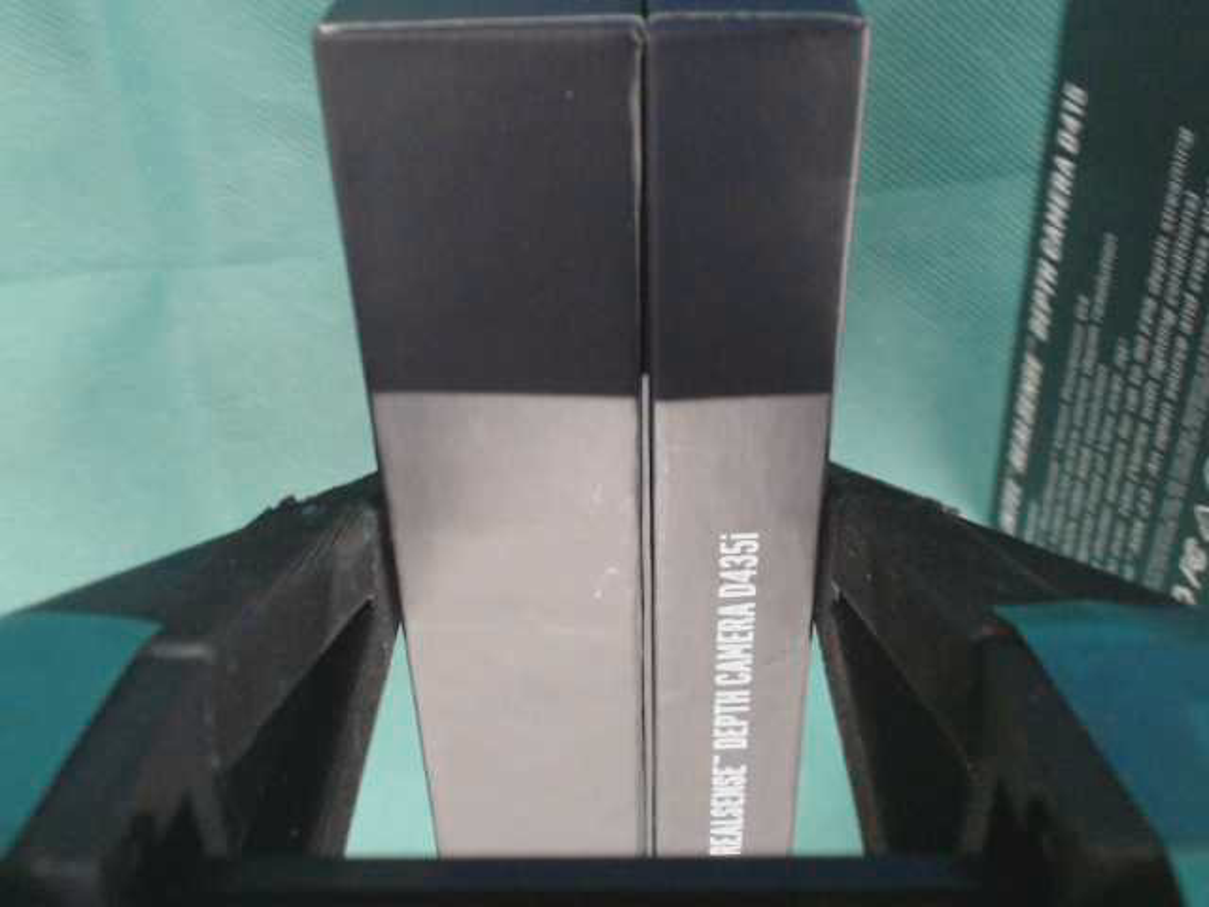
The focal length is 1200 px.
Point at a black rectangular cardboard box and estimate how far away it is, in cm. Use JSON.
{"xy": [484, 121], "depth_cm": 12.3}
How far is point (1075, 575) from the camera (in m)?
0.115
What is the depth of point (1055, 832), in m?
0.089
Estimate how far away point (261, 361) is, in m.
0.245
